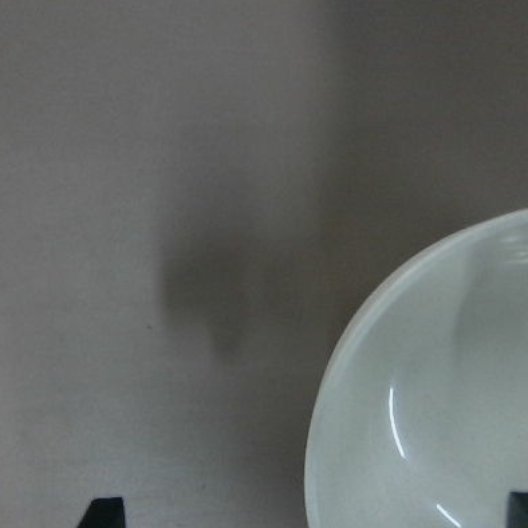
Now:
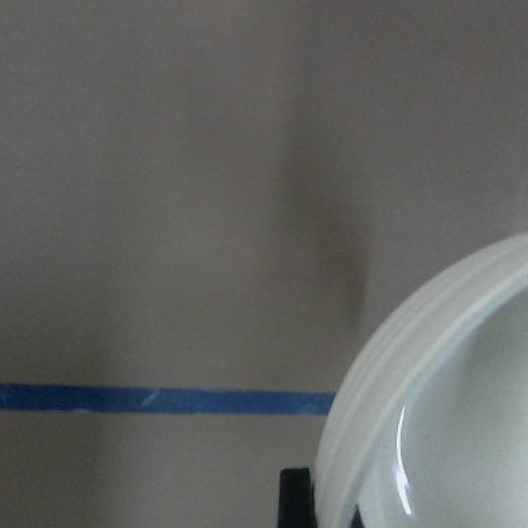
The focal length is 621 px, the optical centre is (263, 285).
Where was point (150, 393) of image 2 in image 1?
out of view
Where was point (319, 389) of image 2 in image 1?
out of view
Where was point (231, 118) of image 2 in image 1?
out of view
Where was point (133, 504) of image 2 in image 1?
out of view
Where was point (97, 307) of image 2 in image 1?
out of view
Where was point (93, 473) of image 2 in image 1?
out of view
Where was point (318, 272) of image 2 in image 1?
out of view
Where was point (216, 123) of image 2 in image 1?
out of view
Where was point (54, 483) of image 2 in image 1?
out of view
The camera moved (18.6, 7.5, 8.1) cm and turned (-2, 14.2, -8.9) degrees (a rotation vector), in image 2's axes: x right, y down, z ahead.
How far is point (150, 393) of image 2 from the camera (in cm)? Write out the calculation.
In image 1: out of view, so can't triangulate
Estimated depth ≈ 22.5 cm
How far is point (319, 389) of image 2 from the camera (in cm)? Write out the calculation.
In image 1: out of view, so can't triangulate
Estimated depth ≈ 24.1 cm
